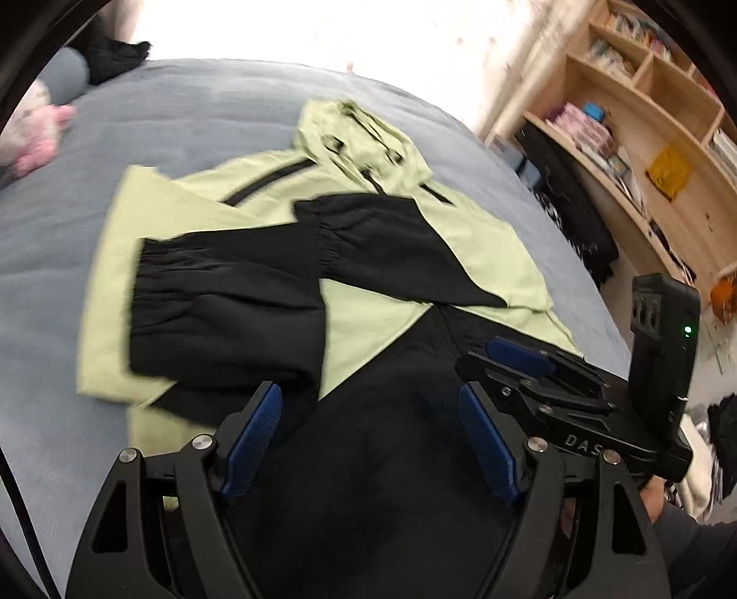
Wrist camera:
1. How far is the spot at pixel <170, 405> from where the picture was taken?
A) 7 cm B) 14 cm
B
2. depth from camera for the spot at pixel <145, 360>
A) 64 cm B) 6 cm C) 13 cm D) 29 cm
C
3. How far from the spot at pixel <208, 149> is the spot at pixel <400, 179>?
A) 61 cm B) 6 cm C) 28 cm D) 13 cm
C
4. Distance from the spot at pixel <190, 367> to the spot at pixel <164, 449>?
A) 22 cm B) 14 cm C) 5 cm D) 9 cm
C
